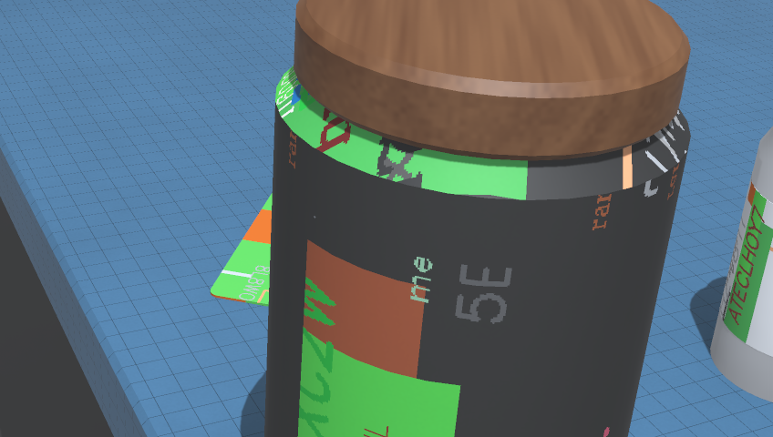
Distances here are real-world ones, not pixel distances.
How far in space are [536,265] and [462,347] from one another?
0.022m

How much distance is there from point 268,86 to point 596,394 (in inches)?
12.89

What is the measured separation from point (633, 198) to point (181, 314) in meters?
0.191

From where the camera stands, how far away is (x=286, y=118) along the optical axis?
238mm

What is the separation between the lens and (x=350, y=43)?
8.73 inches

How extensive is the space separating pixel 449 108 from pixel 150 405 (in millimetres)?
163

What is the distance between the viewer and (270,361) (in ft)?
0.888

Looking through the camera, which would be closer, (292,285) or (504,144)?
(504,144)

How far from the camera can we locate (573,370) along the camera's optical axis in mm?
239

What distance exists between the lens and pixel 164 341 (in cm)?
36.5

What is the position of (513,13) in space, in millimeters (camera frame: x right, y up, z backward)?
(25, 41, -244)

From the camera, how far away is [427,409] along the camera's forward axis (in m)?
0.238

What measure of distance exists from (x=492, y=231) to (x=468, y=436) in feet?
0.151

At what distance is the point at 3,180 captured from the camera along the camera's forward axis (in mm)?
483

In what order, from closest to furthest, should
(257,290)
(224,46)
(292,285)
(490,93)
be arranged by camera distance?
1. (490,93)
2. (292,285)
3. (257,290)
4. (224,46)

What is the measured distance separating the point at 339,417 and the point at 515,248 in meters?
0.056

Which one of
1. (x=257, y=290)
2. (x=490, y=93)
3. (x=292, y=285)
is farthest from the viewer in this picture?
(x=257, y=290)

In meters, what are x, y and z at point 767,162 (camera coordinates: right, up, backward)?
(0.106, 0.016, -0.341)

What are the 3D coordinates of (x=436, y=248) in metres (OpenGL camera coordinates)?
(0.009, -0.005, -0.222)

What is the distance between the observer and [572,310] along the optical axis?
0.758ft

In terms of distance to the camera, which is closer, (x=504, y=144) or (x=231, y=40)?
(x=504, y=144)

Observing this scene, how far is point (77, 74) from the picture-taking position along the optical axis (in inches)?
21.31
